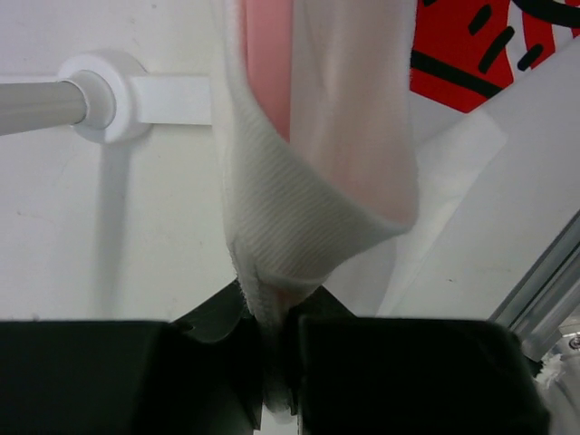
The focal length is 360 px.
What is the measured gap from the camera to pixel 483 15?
0.179 m

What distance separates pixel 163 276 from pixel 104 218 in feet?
0.224

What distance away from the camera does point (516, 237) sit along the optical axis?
0.226 meters

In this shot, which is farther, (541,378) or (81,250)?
(81,250)

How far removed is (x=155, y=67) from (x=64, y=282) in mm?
228

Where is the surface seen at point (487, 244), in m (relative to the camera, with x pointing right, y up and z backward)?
(0.128, -0.014, -0.232)

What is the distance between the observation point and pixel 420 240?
0.790ft

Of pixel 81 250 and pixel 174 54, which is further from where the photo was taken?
pixel 81 250

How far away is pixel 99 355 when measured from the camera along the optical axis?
3.2cm

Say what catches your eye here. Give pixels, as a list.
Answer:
- hanger (267, 54)

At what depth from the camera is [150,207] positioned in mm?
278

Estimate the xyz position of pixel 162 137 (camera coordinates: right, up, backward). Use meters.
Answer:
(-0.092, 0.061, -0.251)

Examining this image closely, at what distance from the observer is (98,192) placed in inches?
11.14

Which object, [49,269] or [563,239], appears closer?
[563,239]

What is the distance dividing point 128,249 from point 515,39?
0.306 metres

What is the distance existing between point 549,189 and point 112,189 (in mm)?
305

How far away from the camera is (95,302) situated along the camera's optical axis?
0.336 meters

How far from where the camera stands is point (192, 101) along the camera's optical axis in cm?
21.8
